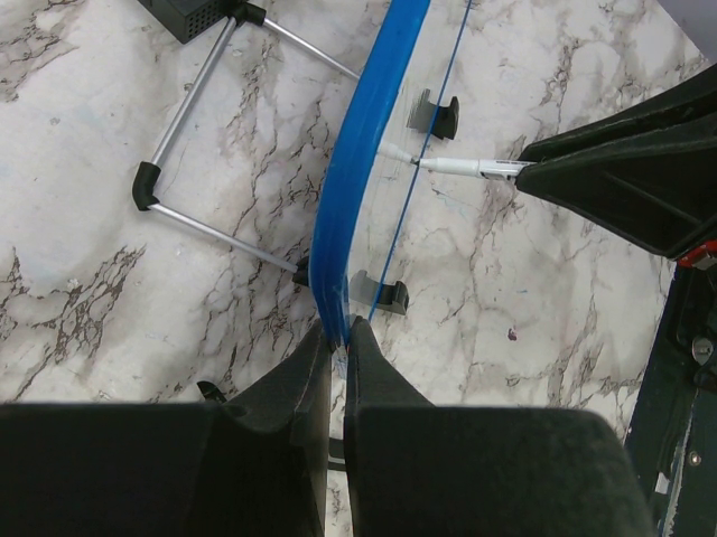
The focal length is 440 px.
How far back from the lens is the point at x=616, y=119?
About 19.7 cm
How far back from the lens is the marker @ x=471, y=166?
About 21.6 cm
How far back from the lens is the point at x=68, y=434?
About 3.1 cm
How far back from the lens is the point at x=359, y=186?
About 9.4 cm
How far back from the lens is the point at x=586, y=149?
About 19.7 cm
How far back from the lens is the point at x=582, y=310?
About 36.0 cm
